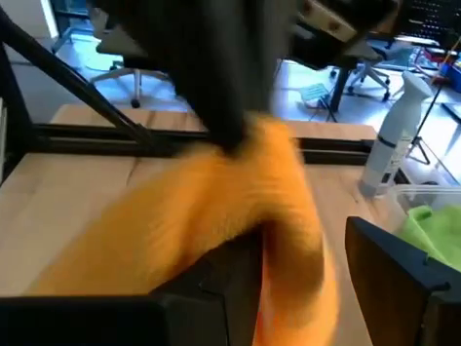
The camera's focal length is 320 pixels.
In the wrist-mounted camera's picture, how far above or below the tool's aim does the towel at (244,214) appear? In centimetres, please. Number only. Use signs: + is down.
-1.5
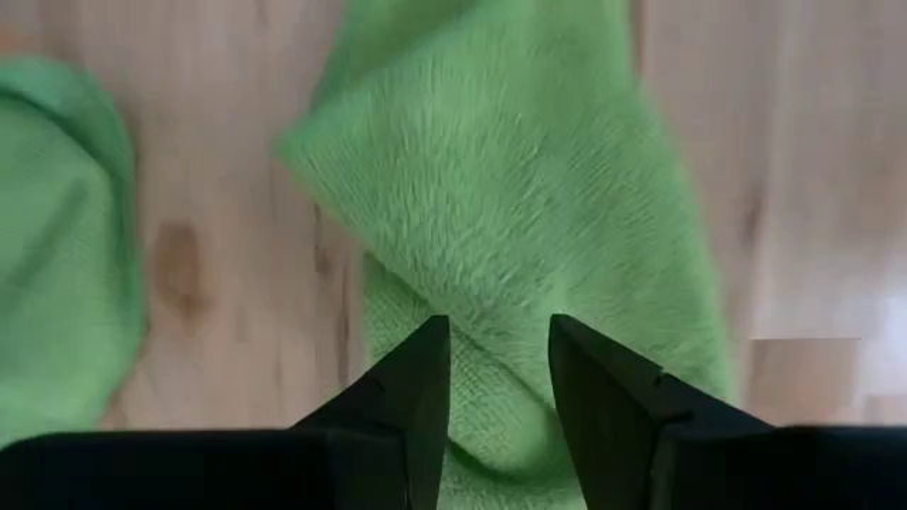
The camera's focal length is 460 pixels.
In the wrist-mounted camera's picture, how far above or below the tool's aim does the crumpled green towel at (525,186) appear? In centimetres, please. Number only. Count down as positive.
-2.9
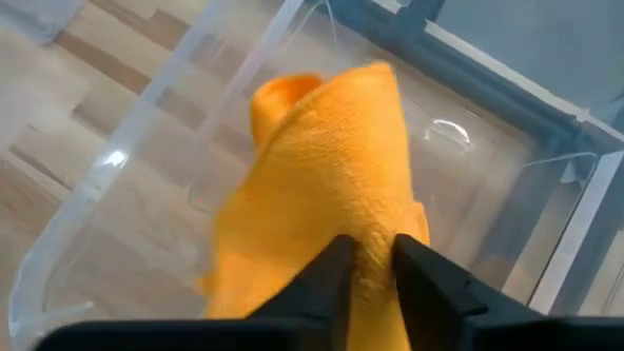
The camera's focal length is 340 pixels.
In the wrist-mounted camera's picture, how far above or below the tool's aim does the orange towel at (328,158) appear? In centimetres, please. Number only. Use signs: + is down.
-2.6
